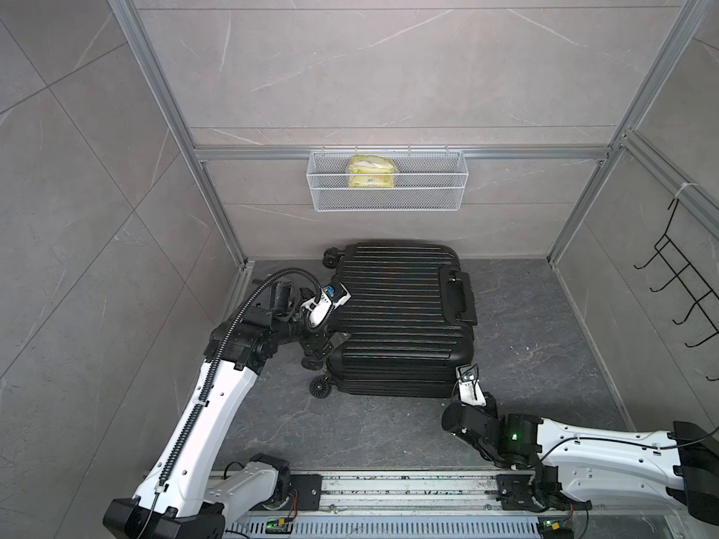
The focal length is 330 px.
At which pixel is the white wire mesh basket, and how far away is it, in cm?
(355, 181), 88.1 cm
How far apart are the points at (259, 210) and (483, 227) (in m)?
0.78
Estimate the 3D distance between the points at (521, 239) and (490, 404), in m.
0.71
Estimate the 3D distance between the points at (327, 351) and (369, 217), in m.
0.62
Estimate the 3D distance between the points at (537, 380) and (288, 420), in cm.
69.9
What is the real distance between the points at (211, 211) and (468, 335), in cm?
88.8
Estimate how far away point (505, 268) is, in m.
1.21
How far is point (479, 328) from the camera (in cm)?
104.3
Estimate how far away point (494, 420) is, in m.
0.61
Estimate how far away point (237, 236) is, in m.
1.19
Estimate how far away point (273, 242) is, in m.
1.21
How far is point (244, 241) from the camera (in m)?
1.23
